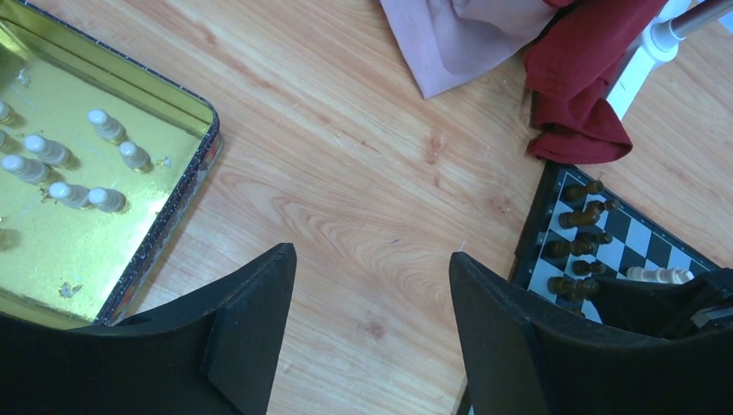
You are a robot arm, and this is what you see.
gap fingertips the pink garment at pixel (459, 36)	0.28 m.
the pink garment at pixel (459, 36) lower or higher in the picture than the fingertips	Higher.
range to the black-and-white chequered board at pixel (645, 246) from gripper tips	0.38 m.
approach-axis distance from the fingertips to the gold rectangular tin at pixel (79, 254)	0.05 m.
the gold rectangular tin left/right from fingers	0.20 m left.
